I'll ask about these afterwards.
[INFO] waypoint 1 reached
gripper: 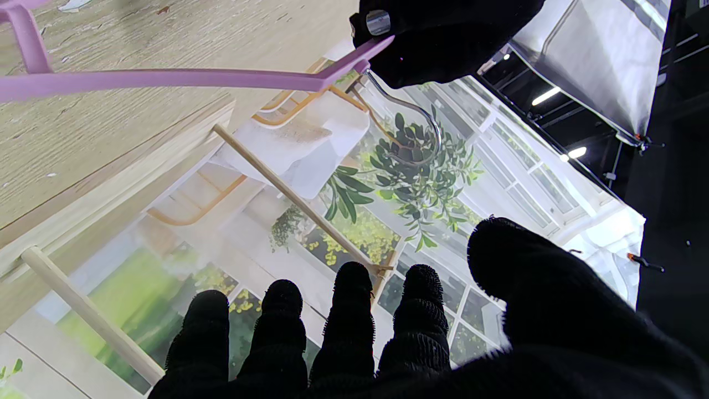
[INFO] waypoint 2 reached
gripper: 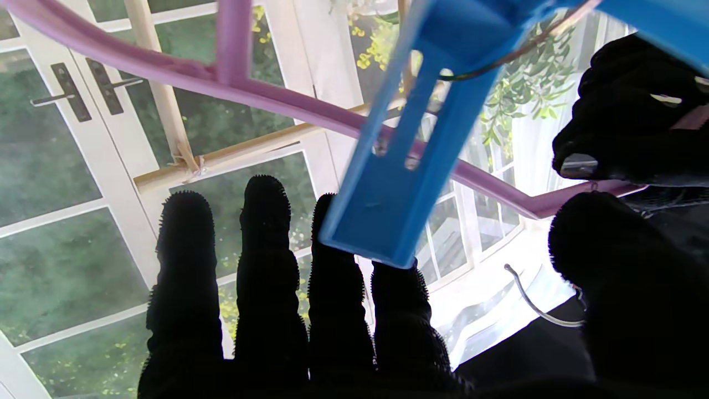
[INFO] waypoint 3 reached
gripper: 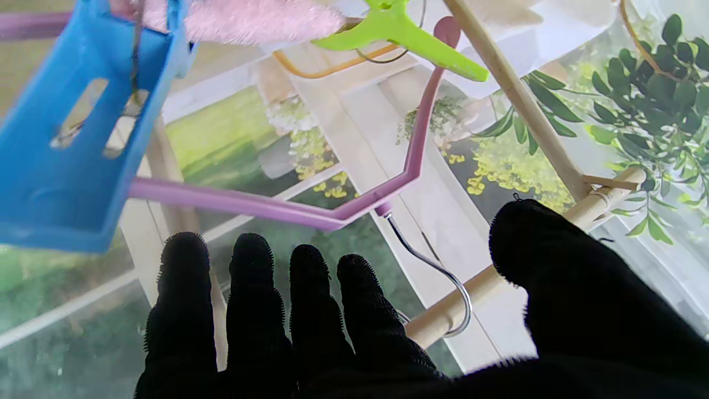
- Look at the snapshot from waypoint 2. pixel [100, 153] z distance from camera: 43.8 cm
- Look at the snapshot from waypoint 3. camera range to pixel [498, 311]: 38.4 cm
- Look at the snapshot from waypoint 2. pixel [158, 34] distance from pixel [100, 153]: 19.1 cm
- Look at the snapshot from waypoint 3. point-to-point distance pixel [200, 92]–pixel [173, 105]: 4.4 cm
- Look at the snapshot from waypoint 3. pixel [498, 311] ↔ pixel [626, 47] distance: 48.2 cm
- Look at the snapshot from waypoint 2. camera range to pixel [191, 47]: 43.2 cm
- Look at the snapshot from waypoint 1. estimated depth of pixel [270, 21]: 38.8 cm
